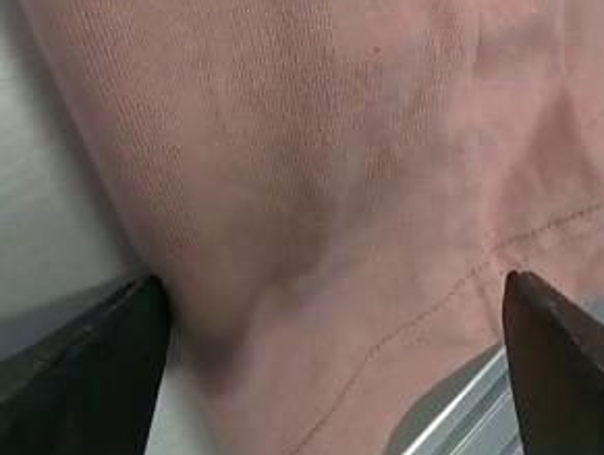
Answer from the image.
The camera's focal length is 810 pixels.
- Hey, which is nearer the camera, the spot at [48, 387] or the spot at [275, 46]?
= spot at [48, 387]
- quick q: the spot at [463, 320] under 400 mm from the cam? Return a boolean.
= true
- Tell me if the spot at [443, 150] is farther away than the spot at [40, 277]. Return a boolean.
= true
